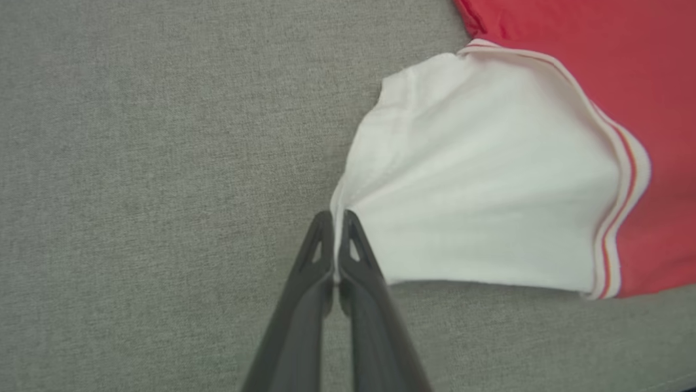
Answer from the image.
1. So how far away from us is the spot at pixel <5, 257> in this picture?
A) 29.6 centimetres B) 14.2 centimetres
B
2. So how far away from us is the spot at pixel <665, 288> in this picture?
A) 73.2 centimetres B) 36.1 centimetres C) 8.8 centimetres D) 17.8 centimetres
D
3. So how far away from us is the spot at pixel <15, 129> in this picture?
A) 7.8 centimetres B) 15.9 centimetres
B
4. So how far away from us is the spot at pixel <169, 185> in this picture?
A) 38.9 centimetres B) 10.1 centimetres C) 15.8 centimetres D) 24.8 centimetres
C
